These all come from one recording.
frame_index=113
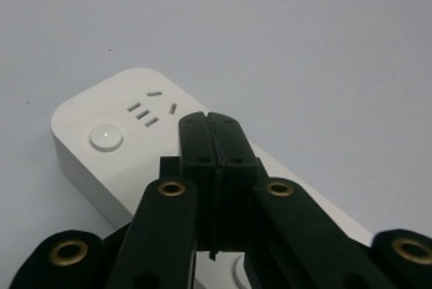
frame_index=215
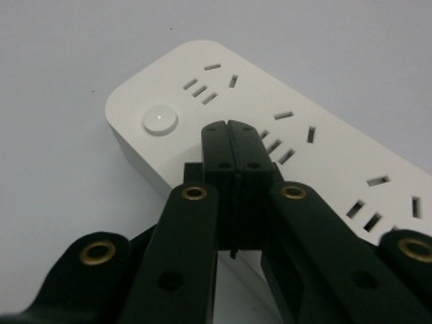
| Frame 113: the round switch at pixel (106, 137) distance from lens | 14.1 cm. |
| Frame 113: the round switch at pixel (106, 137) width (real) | 1.4 cm. |
